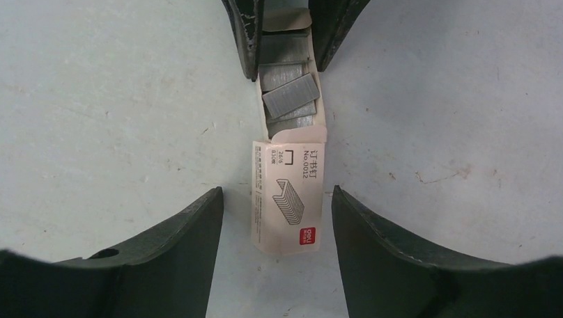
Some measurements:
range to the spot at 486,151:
7 inches
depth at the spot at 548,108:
8 inches
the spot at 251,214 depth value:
6 inches
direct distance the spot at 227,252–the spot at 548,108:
9 inches
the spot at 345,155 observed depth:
7 inches
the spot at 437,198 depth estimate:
7 inches
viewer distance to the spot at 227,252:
6 inches
